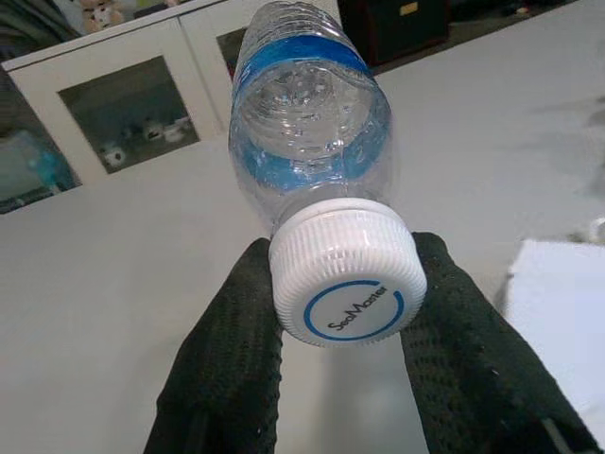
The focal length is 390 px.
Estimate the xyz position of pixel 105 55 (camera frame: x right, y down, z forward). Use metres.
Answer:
(-0.435, -0.374, 0.831)

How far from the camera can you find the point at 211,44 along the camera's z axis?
2.864 ft

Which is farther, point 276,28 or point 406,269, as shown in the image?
point 276,28

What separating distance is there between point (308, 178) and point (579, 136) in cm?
31.1

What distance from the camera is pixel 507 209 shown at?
0.261 m

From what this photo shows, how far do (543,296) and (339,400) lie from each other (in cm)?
10.1

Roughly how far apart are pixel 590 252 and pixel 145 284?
0.930ft

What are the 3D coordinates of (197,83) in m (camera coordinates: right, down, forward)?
(-0.255, -0.338, 0.903)

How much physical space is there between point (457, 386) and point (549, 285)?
0.131 m

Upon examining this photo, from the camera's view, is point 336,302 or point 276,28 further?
point 276,28

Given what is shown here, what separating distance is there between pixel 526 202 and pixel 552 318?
12.9 centimetres

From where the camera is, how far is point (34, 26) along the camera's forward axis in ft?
3.391

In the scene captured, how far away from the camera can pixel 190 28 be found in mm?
848

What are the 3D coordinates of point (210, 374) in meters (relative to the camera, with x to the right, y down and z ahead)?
(-0.015, 0.023, 0.059)

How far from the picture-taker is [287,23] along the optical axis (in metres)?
0.143

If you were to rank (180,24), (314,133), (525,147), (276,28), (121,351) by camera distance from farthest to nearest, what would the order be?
(180,24)
(525,147)
(121,351)
(276,28)
(314,133)

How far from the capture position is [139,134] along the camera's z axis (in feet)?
3.040

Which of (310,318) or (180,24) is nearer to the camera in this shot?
(310,318)

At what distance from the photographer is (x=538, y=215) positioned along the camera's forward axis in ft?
0.818

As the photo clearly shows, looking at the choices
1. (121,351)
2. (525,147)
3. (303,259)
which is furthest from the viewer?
(525,147)

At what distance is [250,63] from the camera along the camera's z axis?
11.9 cm

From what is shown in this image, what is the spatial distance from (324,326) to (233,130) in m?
0.067

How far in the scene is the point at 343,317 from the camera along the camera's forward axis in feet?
0.241
